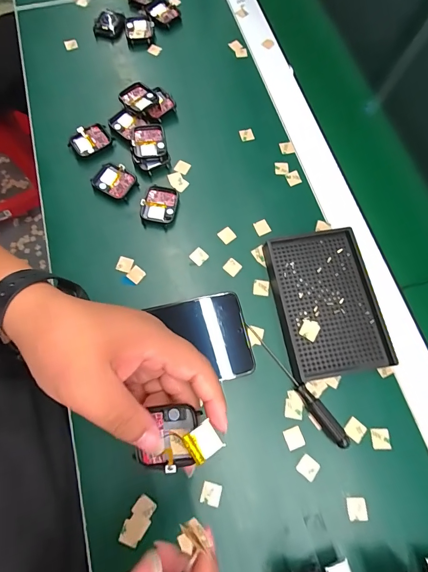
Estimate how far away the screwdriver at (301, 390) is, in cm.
31.3
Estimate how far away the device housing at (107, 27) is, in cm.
47.1
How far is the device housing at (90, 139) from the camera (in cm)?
40.4
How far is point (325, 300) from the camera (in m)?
0.327
